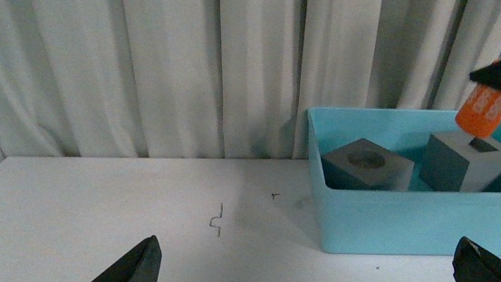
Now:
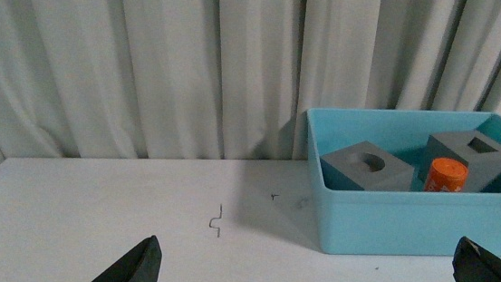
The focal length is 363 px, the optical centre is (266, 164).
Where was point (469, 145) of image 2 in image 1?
[470, 144]
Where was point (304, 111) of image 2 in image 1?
[305, 111]
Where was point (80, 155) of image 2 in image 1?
[80, 154]
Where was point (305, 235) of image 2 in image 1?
[306, 234]
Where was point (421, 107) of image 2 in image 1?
[422, 106]
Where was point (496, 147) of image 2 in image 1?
[497, 146]
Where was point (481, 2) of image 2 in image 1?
[482, 1]
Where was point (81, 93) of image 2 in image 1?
[81, 92]
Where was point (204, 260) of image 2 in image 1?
[204, 260]
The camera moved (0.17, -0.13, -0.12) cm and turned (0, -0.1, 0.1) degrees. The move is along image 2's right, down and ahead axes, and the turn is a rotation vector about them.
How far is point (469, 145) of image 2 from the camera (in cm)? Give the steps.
Match in image 1: (470, 144)
Lens distortion: small
Corrected for the turn = (470, 144) rotated by (0, 0.1, -0.1) degrees = (471, 144)
Disparity in x = 471 - 469 = 2 px, too small to triangulate
Depth by eye: about 55.3 cm
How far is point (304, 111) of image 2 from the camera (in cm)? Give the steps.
Match in image 1: (305, 111)
Lens distortion: small
Corrected for the turn = (305, 111) rotated by (0, 0.1, -0.1) degrees = (306, 111)
Disparity in x = 306 - 304 = 2 px, too small to triangulate
Depth by eye: about 59.1 cm
